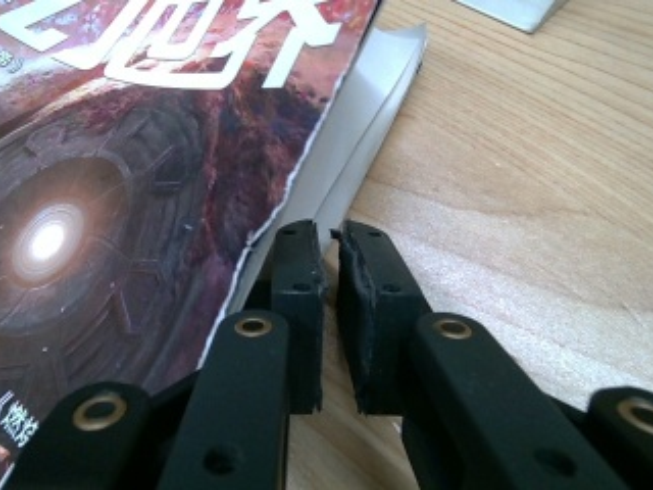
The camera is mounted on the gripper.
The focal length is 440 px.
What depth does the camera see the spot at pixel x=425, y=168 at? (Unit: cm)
12.6
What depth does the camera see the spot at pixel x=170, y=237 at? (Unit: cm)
9.0
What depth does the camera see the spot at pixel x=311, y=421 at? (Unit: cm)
10.0
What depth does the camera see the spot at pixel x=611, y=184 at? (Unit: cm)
11.9
